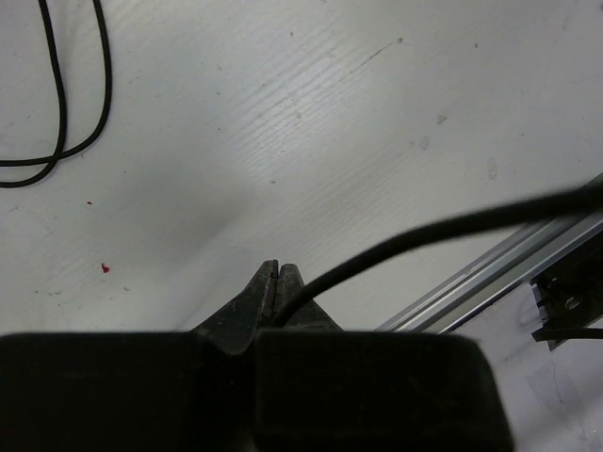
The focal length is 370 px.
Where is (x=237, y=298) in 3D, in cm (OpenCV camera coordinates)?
(-1.6, 1.9, 10.3)

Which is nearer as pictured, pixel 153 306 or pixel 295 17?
pixel 295 17

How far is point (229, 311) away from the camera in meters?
0.094

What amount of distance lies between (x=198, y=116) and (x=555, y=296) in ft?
0.952

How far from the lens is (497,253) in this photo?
26.1cm

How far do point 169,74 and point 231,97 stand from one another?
0.090 feet

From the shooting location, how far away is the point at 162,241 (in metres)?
0.188

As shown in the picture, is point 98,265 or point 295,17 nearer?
point 295,17

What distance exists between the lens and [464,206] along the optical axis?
9.03 inches

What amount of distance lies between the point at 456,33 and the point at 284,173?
108 mm

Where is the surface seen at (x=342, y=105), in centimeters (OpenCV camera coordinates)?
(2.4, -6.1, 18.1)

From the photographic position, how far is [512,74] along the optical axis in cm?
19.6

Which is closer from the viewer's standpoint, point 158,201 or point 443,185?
point 158,201

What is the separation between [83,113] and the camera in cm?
15.3

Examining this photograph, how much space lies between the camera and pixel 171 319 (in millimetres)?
211

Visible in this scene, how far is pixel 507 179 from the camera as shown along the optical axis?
228 mm

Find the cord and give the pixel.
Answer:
(424, 236)

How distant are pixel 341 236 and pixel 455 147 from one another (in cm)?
8.2
